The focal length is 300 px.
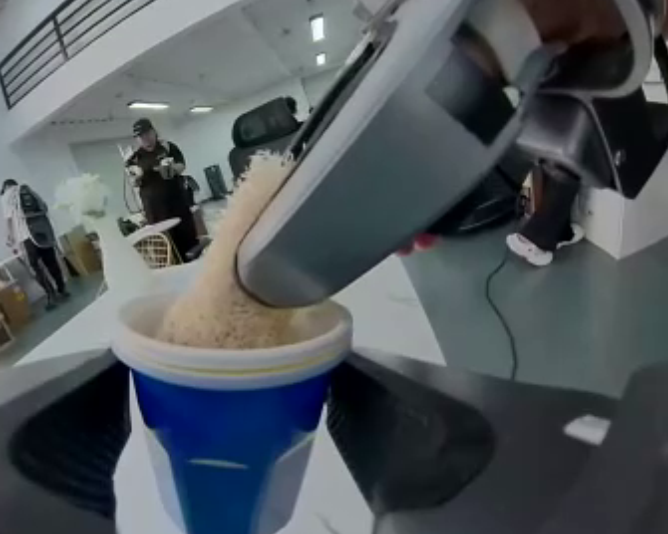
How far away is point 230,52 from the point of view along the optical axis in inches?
138.04

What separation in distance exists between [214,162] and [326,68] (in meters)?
3.05

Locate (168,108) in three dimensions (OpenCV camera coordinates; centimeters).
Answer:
(-275.3, -275.0, 417.3)

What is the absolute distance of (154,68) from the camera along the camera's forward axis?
118.04 inches

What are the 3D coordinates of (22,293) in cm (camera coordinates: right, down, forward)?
(-329.0, 50.3, 218.9)

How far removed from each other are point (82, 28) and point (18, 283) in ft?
10.64

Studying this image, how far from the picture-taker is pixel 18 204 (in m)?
2.20

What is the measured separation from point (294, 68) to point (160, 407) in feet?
21.30

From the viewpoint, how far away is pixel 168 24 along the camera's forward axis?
6.621 ft

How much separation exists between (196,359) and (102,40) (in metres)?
3.87

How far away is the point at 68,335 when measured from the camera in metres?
0.45

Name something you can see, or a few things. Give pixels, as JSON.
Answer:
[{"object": "scrubber", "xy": [234, 291]}]

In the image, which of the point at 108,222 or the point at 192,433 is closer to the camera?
the point at 192,433

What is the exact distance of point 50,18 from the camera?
5.693 ft

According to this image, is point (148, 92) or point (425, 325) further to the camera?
point (148, 92)

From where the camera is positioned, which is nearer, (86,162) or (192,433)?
(192,433)

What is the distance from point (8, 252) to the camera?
7.903 ft

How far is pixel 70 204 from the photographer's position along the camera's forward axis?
1.347 feet
